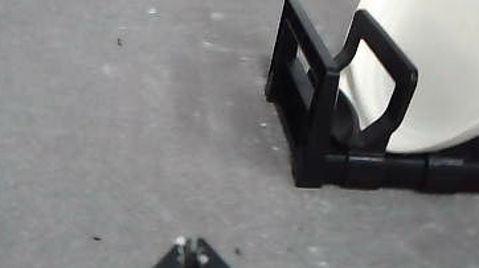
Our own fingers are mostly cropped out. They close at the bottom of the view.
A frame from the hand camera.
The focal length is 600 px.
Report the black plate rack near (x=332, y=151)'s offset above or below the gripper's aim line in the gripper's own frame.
down 64 mm
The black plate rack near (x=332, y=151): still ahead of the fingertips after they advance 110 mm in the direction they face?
yes
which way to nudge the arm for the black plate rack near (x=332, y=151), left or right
right
